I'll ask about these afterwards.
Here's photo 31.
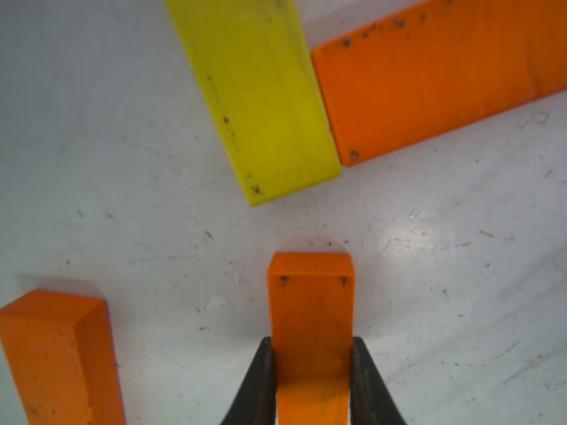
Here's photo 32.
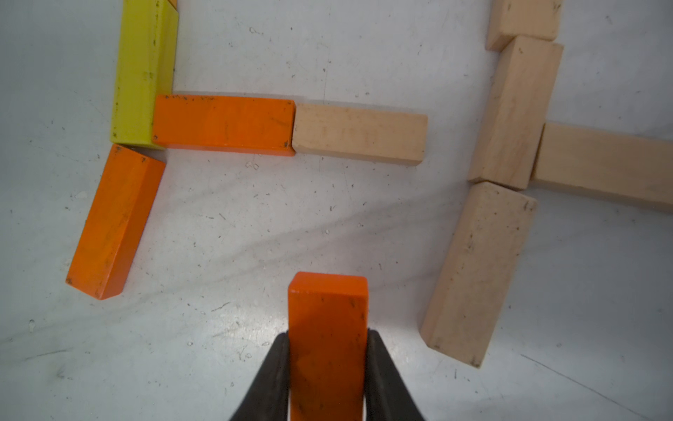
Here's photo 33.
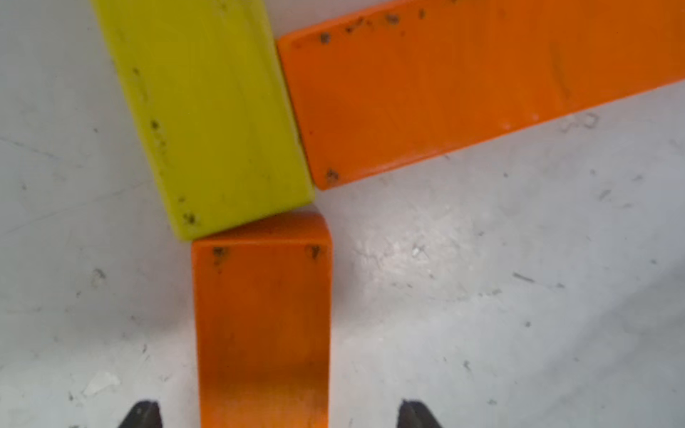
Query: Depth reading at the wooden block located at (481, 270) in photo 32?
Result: Roughly 4.9 inches from the viewpoint.
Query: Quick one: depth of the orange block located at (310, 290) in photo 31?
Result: Around 2.9 inches.
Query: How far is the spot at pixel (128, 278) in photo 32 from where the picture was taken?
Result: About 6.3 inches.
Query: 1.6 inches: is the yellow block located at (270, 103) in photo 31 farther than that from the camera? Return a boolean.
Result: true
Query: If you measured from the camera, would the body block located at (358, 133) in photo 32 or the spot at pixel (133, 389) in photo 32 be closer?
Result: The body block located at (358, 133) in photo 32 is in front.
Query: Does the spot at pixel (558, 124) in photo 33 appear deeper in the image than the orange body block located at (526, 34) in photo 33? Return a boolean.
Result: true
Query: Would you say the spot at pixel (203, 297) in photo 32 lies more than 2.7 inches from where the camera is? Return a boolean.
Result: true
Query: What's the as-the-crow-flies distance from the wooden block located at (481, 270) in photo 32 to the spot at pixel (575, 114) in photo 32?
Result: roughly 4.1 inches
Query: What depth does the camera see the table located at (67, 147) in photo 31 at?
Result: Close to 3.3 inches.
